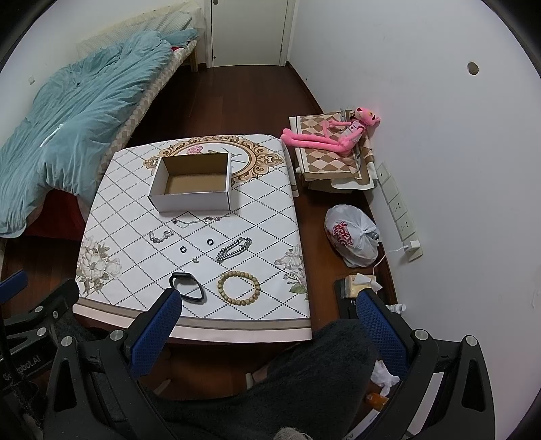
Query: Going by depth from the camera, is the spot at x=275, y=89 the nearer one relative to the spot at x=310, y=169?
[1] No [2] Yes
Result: 1
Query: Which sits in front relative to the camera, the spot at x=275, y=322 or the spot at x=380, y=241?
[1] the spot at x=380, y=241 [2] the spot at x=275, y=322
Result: 2
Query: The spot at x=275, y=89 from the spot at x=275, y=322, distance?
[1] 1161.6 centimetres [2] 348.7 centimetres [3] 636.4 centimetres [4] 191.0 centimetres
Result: 4
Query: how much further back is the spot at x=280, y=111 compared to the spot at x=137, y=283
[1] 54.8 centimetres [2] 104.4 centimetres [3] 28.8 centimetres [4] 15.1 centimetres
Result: 2
